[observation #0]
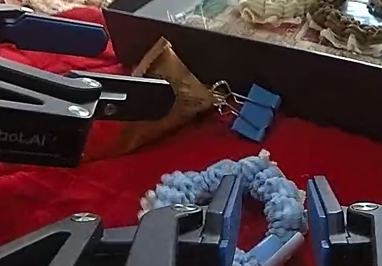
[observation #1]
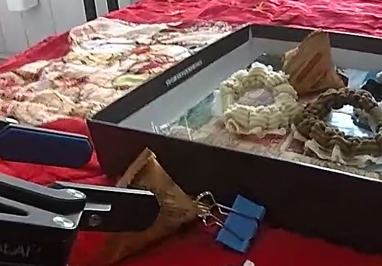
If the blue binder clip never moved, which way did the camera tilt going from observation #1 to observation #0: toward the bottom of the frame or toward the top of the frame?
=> toward the bottom of the frame
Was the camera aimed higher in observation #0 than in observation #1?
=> no
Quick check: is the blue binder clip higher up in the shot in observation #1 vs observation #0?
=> no
